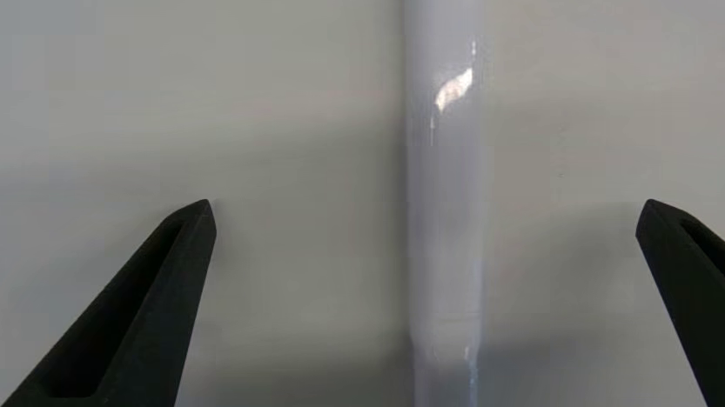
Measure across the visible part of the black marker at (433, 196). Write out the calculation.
Real size: about 1.8 cm
Edge pixels: (406, 196), (483, 196)
Size in the image = 483 - 406 = 77 px
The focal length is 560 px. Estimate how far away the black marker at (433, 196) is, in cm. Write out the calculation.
Distance = focal length * real size / size in the image = 560 * 1.8 / 77 = 13.1 cm
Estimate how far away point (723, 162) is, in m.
0.143
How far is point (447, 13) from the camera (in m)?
0.123
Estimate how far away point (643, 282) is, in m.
0.144
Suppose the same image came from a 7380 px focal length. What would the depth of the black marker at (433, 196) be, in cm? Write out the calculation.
Distance = focal length * real size / size in the image = 7380 * 1.8 / 77 = 172.5 cm
